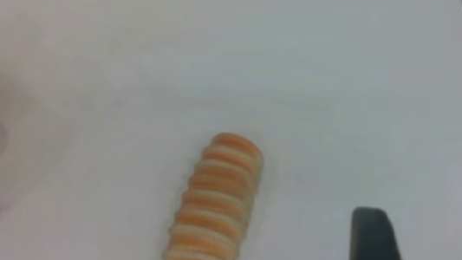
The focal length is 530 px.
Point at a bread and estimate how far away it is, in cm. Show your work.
Pixel: (211, 223)
Edge pixels: (182, 200), (248, 222)
Size in pixels = √((248 - 182)² + (222 - 200)²) = 70 px
Physical size ≈ 6.2 cm
Depth = focal length · physical size / size in pixels = 530 · 6.2 / 70 = 46.9 cm
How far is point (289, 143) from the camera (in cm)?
54.8
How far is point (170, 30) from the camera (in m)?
0.624
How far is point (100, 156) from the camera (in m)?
0.526
